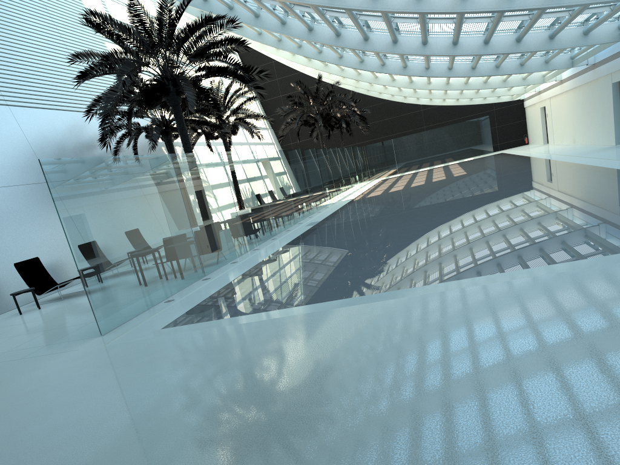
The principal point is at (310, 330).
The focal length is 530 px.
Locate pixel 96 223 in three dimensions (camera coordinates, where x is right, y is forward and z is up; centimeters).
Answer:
(-337, 833, 169)

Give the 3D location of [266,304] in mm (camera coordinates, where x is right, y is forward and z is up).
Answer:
(-651, 7826, 393)

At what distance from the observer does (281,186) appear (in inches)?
716

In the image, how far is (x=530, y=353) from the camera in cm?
394

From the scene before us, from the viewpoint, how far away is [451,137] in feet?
129

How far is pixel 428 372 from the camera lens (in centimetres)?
405

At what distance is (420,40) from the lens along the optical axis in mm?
17068

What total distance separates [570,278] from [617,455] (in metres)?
3.34

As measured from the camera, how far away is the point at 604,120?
69.7 feet

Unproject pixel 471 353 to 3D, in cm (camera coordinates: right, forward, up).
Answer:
(129, 421, -18)

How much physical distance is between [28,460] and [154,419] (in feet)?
3.27

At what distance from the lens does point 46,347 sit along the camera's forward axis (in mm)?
8234

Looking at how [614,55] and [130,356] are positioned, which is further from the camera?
[614,55]

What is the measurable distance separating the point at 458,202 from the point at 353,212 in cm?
497

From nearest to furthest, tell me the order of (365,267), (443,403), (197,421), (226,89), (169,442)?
(443,403) < (169,442) < (197,421) < (365,267) < (226,89)

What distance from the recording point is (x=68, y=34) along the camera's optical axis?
68.7ft

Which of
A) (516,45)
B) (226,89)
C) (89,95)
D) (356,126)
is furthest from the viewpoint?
(356,126)

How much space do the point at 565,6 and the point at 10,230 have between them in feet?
48.5

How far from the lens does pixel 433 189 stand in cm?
2083

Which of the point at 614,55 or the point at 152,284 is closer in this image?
the point at 152,284

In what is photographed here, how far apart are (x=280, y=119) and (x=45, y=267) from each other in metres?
32.7

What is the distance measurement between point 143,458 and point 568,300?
12.8 ft

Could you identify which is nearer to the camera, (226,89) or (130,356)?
(130,356)
